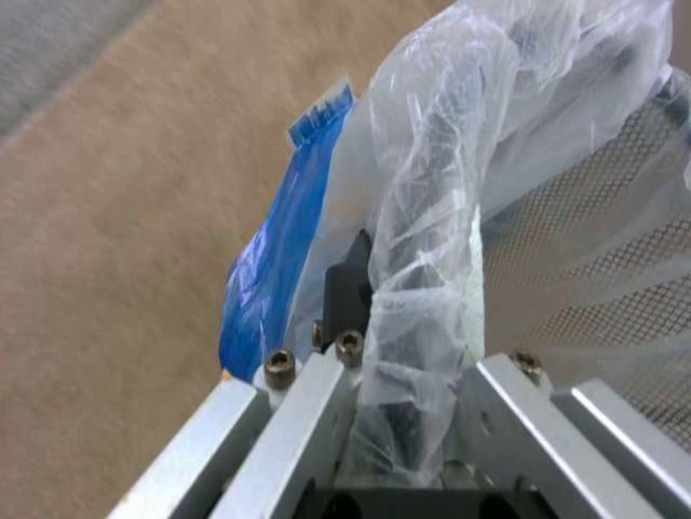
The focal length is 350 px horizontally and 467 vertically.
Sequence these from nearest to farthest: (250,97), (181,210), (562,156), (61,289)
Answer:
(562,156) → (61,289) → (181,210) → (250,97)

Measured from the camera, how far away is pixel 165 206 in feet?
1.533

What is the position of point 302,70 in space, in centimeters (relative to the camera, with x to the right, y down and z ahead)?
(-8.3, -26.5, 64.6)

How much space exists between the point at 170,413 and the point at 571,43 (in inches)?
16.66

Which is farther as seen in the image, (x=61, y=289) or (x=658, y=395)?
(x=61, y=289)

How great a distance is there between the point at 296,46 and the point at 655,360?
2.118 ft

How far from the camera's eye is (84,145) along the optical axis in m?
0.460

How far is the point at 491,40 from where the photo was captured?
0.341ft

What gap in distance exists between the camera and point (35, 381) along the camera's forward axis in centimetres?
35.5

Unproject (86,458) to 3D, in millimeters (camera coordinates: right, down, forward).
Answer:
(-264, 149, 347)

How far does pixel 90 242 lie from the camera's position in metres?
0.420

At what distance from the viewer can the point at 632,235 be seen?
18.2 centimetres

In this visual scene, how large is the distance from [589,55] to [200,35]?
2.058 feet

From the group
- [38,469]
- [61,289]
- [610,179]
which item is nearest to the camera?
[610,179]

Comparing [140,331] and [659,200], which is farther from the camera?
[140,331]

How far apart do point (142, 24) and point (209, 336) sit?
417mm

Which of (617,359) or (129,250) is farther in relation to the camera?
(129,250)

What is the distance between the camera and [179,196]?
0.479 metres

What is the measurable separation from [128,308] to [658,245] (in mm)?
479

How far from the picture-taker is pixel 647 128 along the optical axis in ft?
0.511

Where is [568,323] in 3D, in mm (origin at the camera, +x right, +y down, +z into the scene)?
(131, 28, 206)

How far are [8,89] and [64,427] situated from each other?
1.162 feet

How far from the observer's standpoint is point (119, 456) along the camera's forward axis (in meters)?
0.356
